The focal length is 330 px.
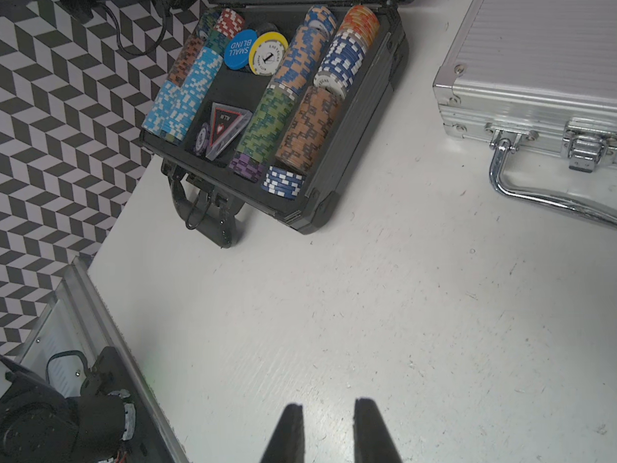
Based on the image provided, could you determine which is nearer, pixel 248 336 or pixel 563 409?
pixel 563 409

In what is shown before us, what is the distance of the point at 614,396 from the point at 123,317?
476 mm

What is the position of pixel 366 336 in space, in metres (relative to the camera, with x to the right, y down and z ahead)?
(0.047, 0.079, 0.276)

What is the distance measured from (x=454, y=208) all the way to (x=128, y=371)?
381mm

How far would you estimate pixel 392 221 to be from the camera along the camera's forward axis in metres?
0.29

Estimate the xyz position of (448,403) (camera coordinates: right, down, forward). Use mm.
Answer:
(95, 110, 237)

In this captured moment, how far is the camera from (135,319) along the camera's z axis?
0.41 m

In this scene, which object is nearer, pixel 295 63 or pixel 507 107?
pixel 507 107

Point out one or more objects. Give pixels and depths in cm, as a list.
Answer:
- silver case (609,46): 20.1 cm

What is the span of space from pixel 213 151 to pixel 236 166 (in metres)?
0.07

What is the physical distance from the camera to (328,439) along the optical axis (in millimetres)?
266

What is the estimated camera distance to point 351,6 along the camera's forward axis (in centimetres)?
30.6

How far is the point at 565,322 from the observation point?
22.2cm

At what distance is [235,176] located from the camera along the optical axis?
0.33m

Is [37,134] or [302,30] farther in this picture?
[37,134]

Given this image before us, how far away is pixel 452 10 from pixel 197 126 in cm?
29.5

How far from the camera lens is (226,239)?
359 mm

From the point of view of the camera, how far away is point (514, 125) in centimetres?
24.0
